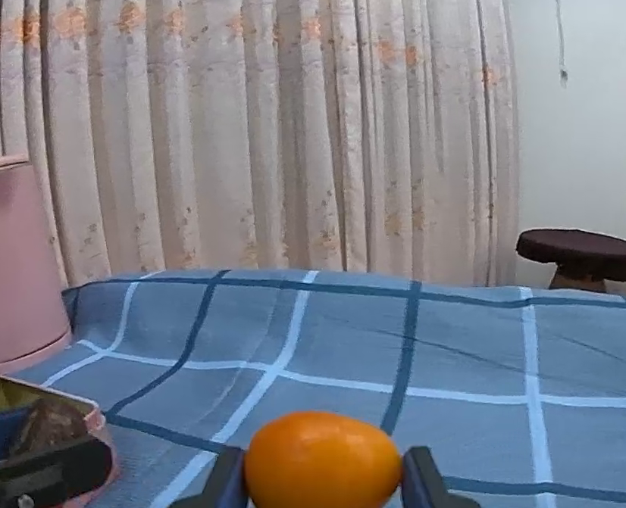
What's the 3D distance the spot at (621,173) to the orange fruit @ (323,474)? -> about 257.5 cm
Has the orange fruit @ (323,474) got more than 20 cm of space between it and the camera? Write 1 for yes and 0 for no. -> 0
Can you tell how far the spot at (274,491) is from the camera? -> about 10.0 cm
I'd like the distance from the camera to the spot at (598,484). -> about 20.9 cm
